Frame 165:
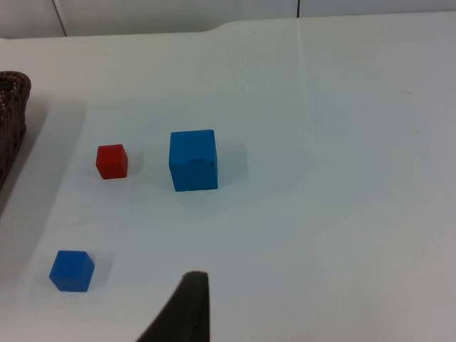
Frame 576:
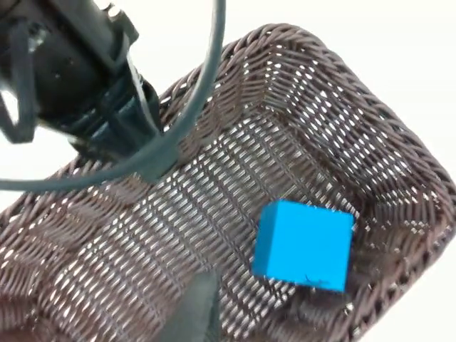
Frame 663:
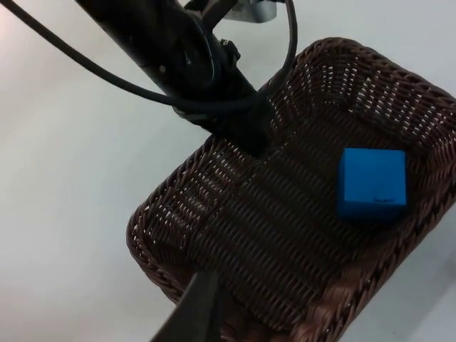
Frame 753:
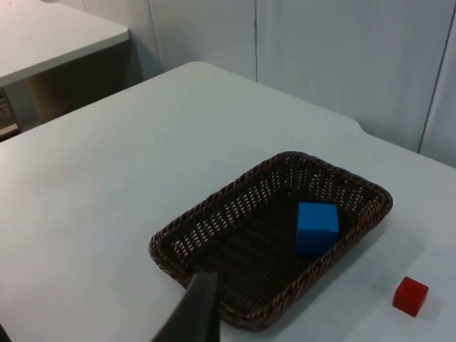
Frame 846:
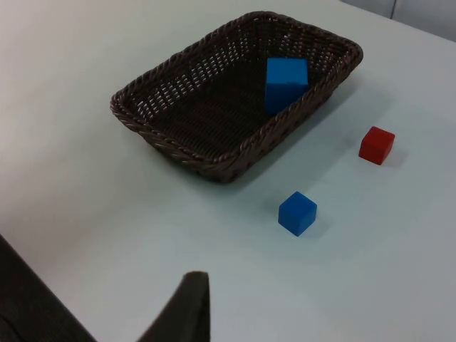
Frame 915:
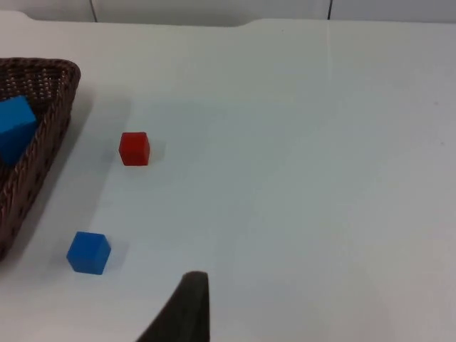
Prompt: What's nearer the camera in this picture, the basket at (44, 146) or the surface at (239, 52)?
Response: basket at (44, 146)

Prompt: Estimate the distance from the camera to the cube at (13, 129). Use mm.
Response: 475

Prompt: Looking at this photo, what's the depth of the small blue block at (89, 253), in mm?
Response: 414

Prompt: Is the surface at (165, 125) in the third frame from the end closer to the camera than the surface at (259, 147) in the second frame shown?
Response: No

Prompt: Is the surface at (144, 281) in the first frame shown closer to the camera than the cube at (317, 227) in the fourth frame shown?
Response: Yes

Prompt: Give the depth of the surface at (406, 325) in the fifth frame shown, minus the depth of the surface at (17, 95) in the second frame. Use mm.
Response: 204

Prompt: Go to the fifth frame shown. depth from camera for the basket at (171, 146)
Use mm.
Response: 463

